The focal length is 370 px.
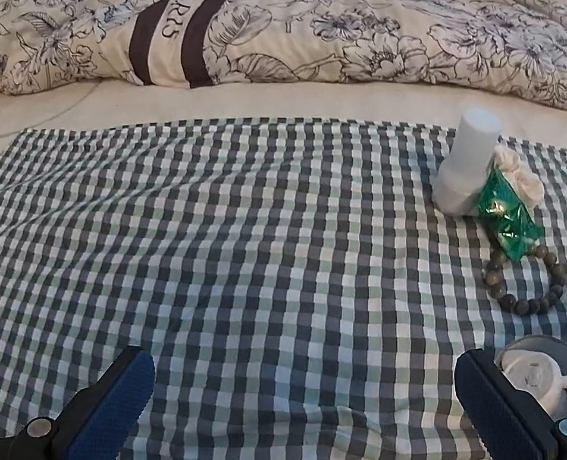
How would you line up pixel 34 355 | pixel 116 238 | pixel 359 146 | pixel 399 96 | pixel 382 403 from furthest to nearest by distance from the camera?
pixel 399 96, pixel 359 146, pixel 116 238, pixel 34 355, pixel 382 403

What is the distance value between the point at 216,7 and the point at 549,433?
1.951ft

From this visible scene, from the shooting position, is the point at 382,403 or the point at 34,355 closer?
the point at 382,403

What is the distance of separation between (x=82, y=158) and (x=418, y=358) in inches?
15.53

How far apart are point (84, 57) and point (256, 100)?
0.306 m

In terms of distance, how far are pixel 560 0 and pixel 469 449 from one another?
2.390ft

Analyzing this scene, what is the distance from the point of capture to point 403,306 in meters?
0.240

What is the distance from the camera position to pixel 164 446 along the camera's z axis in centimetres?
19.2

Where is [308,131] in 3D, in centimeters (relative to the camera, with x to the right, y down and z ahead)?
(2.5, -10.2, 37.1)

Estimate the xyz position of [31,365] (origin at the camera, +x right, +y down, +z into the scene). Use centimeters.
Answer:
(-20.0, 10.3, 22.3)

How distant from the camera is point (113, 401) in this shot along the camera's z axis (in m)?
0.080

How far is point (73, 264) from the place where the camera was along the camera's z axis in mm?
285

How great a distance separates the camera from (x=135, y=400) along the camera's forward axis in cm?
9.1

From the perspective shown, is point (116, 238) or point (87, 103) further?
point (87, 103)

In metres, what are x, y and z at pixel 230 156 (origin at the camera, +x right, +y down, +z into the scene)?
(-0.053, -0.074, 0.359)

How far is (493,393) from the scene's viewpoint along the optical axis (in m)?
0.079

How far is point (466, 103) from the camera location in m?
0.413

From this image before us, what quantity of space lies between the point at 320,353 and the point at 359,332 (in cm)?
3.0

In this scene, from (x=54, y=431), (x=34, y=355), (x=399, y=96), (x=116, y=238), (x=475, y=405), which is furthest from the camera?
(x=399, y=96)

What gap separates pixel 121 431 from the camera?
3.16 inches

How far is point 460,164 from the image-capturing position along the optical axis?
0.851 feet

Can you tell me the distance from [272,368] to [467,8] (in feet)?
1.896

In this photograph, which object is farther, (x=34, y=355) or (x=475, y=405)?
(x=34, y=355)
